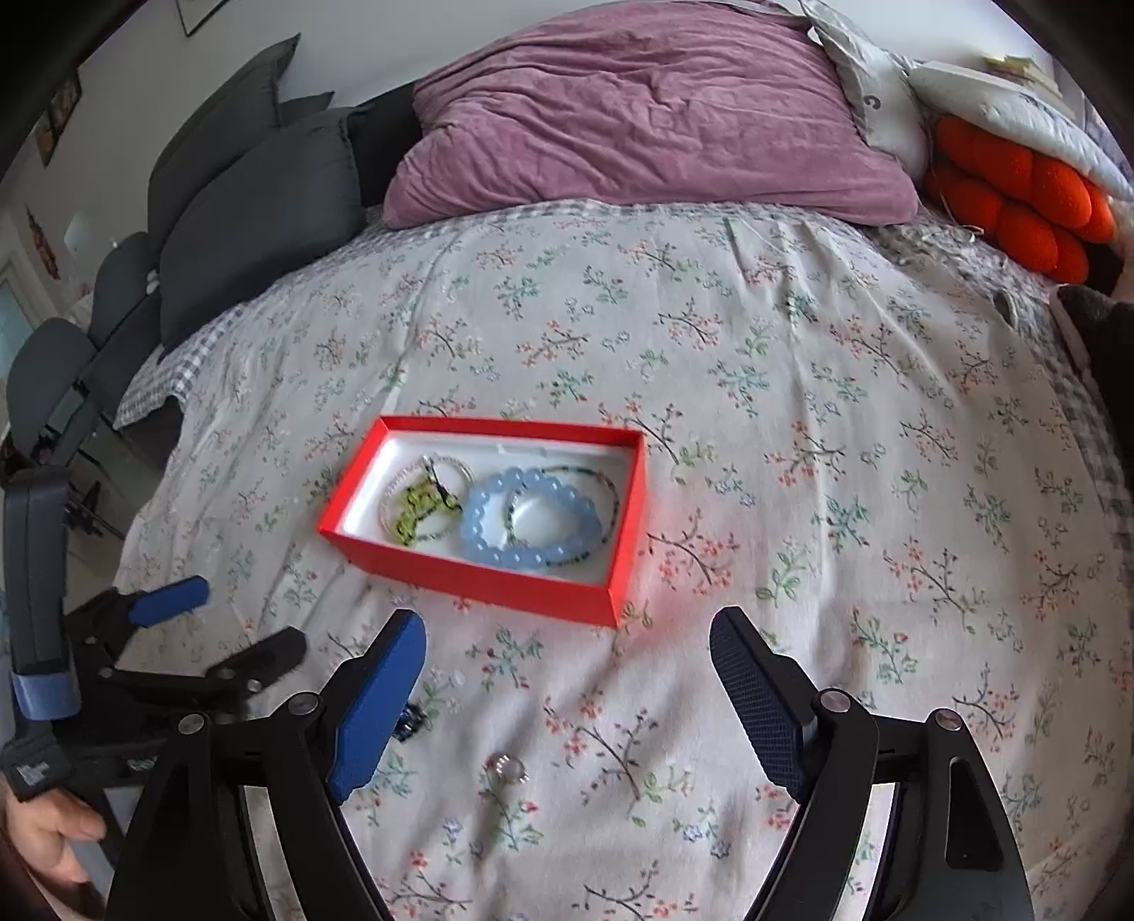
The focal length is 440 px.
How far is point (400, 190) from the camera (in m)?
0.518
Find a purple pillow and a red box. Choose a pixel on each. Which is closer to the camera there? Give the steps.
Purple pillow: pixel (509, 126), depth ~ 45.6 cm
Red box: pixel (585, 602), depth ~ 20.3 cm
Depths: 20.3 < 45.6
Closer to the camera: red box
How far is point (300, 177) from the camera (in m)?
0.545
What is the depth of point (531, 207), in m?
0.474
